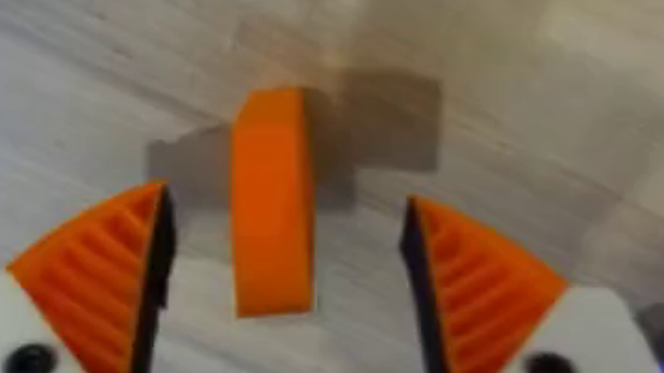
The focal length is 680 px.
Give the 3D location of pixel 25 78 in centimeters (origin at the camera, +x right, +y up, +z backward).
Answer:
(-11.2, 3.9, -23.9)

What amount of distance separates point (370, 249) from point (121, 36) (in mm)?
121

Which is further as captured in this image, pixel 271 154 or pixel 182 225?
pixel 182 225

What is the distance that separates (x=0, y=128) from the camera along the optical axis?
244mm

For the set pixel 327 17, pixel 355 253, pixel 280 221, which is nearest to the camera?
pixel 280 221

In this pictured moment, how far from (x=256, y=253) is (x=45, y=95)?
12.0cm

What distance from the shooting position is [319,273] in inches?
10.39

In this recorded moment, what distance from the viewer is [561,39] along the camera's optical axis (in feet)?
0.79

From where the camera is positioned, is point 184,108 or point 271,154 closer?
point 271,154

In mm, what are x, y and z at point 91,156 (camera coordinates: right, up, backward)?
(-90, 11, -248)

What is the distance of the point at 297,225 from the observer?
174mm

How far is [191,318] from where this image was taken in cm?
26.8

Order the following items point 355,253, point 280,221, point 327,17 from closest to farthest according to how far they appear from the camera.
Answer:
point 280,221 < point 327,17 < point 355,253

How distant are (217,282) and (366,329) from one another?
62 mm

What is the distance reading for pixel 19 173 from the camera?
249mm

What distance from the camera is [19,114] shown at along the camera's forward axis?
0.797ft

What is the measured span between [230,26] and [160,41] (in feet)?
0.08

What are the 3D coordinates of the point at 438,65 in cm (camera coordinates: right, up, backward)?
(3.7, 4.2, -24.2)

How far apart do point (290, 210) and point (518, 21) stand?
117 mm

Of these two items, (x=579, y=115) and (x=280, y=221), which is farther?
(x=579, y=115)

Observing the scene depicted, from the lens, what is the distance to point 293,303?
172 millimetres

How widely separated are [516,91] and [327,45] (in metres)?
0.07

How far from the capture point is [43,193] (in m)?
0.25
